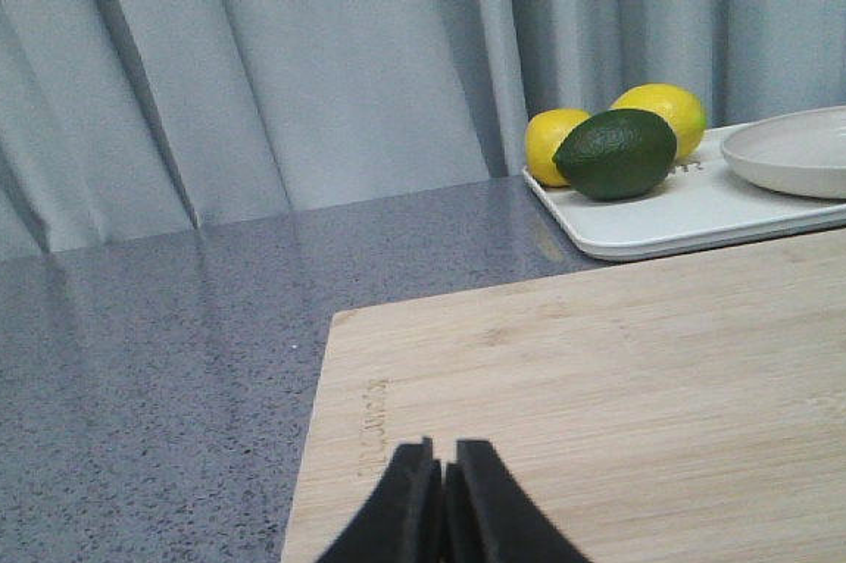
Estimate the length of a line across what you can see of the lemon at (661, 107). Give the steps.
Physical size ≈ 6.9 cm
Edges: (635, 87), (701, 139)
Size in the image = √((701 - 635)² + (139 - 87)²) = 84 px
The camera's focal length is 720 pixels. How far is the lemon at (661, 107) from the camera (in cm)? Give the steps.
Distance = focal length · physical size / size in the image = 720 · 6.9 / 84 = 59.1 cm
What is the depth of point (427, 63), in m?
0.633
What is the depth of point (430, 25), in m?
0.621
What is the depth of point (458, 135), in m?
0.664
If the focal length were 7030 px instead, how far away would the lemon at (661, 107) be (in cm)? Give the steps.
Distance = focal length · physical size / size in the image = 7030 · 6.9 / 84 = 577.5 cm
